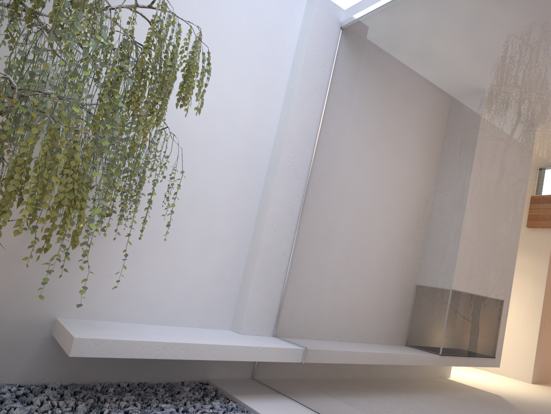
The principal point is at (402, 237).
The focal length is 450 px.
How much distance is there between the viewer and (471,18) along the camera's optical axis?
2.92 metres

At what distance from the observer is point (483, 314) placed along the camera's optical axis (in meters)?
2.35

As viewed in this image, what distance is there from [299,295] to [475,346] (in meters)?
1.75

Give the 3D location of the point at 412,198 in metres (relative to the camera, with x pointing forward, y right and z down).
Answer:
(2.93, 0.06, -0.25)

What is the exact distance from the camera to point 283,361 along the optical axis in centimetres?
327

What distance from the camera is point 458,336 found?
2432 millimetres

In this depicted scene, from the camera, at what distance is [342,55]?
3983mm

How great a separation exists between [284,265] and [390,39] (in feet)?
6.52

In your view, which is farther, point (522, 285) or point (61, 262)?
point (61, 262)

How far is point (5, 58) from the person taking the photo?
2682mm

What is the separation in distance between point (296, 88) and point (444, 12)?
140 cm

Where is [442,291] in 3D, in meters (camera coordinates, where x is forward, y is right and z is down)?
(2.58, 0.23, 0.31)

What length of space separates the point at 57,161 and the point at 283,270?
2290mm

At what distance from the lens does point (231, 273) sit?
3676 millimetres

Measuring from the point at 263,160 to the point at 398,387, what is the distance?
7.44 feet

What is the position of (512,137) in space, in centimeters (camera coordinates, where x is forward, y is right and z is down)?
(248, 59, -55)

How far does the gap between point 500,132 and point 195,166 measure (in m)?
2.32

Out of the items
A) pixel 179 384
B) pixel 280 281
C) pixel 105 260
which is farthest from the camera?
pixel 280 281

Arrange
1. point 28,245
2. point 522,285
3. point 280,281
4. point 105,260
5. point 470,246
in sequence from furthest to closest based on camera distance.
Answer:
point 280,281 > point 105,260 > point 28,245 > point 470,246 > point 522,285

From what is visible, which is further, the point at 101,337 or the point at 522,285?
the point at 101,337

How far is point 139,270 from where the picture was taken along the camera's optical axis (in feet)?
10.5

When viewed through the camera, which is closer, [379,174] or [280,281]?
[379,174]

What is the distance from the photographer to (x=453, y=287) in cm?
253
